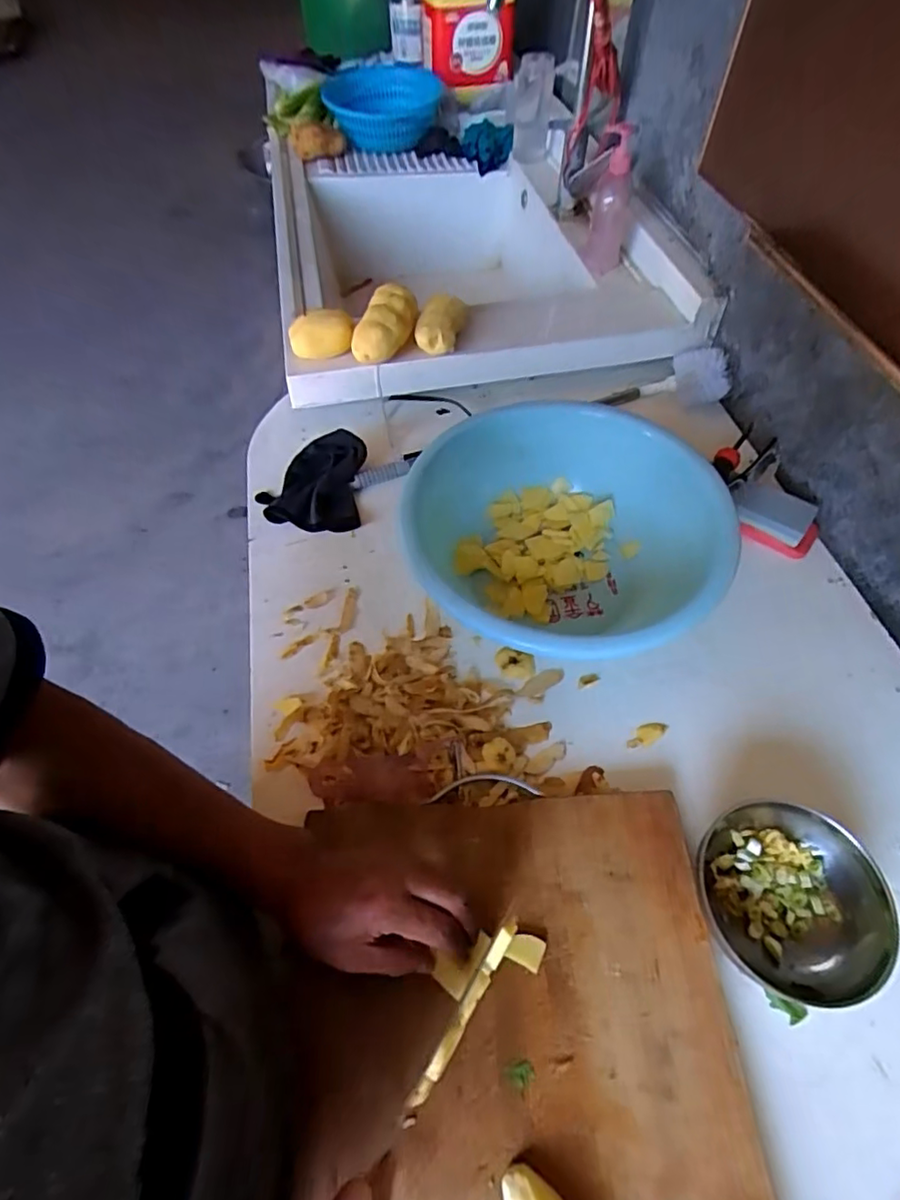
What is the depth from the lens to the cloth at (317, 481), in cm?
76.3
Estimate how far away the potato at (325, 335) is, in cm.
78.9
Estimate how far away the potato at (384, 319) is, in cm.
78.7
